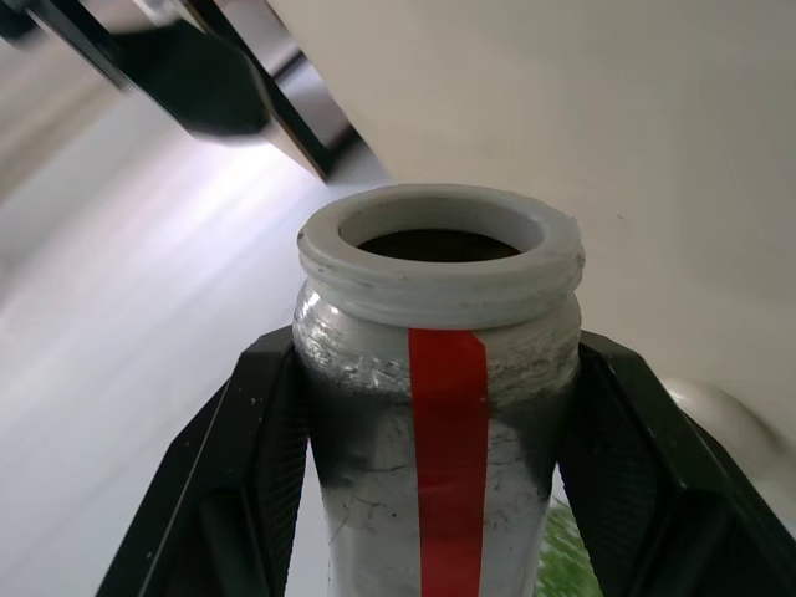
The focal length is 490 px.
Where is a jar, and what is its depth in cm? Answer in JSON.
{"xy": [438, 320], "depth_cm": 6.2}
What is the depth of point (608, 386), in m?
0.071
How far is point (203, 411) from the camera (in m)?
0.068
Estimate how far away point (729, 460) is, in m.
0.061
